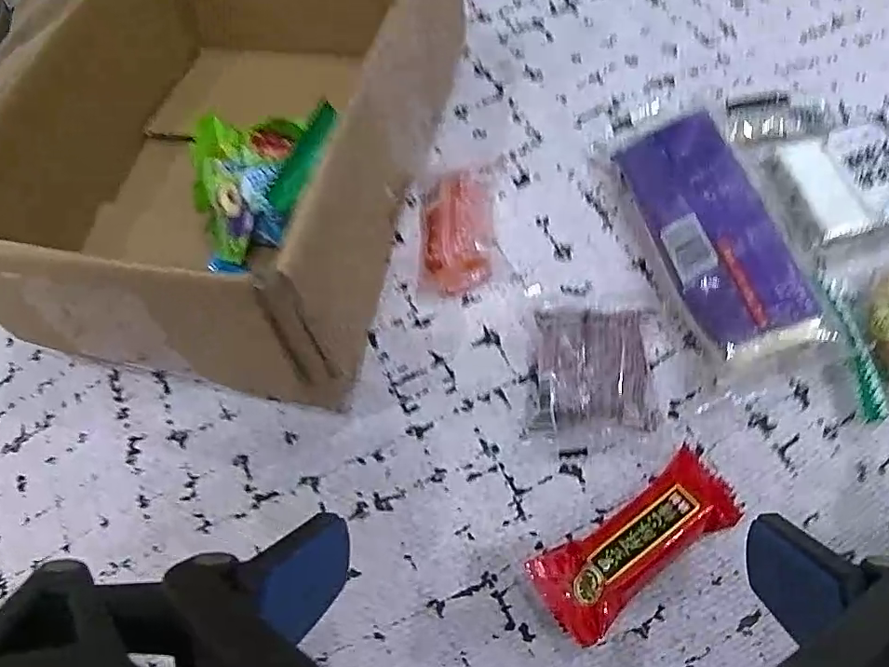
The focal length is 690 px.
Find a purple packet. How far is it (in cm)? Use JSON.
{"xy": [744, 292], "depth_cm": 22.5}
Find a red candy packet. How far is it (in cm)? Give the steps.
Pixel: (589, 578)
Opposite edges: (550, 609), (725, 482)
Size in pixels = sqrt((725 - 550)^2 + (609 - 482)^2) = 216 px
Actual size: about 6.8 cm
Distance = focal length * actual size / size in pixels = 690 * 6.8 / 216 = 21.7 cm
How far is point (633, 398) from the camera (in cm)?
23.0
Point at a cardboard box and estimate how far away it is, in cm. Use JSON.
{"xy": [67, 221], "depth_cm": 24.5}
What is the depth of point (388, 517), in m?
0.23
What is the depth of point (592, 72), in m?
0.32
